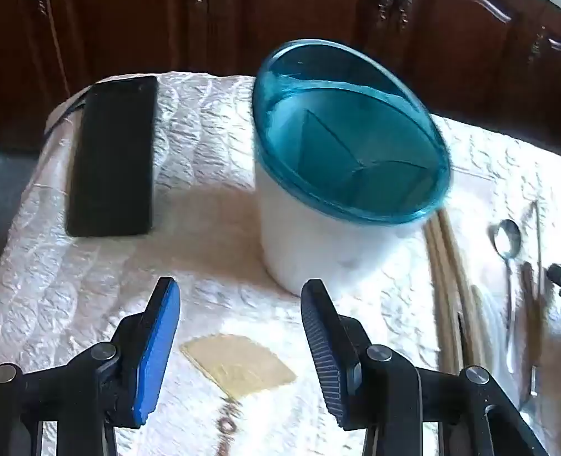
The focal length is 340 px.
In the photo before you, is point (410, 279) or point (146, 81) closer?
point (410, 279)

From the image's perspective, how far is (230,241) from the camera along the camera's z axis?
0.264 meters

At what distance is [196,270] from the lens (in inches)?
9.65

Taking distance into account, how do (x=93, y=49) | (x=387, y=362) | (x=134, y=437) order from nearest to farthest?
1. (x=387, y=362)
2. (x=134, y=437)
3. (x=93, y=49)

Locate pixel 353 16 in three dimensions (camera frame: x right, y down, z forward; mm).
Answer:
(173, -455, 635)

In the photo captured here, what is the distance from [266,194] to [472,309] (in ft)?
0.677

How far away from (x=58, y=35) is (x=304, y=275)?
0.852 metres

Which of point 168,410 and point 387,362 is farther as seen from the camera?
point 168,410

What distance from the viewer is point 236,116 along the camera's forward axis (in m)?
0.301

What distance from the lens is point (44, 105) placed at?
2.578ft

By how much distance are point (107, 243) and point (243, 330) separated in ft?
0.413

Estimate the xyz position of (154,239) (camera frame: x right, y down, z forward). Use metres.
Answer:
(-0.098, 0.009, 0.254)

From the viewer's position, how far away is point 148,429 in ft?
0.563

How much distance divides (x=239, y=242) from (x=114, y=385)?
7.77 inches

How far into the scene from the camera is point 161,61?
71.7 cm

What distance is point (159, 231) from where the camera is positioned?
0.849 feet

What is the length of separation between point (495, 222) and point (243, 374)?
294mm

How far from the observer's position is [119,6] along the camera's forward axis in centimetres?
58.9

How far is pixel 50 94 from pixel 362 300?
97.1 centimetres

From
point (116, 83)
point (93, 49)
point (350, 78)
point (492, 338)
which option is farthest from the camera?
point (93, 49)

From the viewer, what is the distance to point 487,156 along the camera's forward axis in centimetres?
32.6

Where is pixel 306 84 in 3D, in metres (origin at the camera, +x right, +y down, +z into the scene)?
(0.019, -0.091, 0.205)

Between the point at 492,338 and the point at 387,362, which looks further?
the point at 492,338
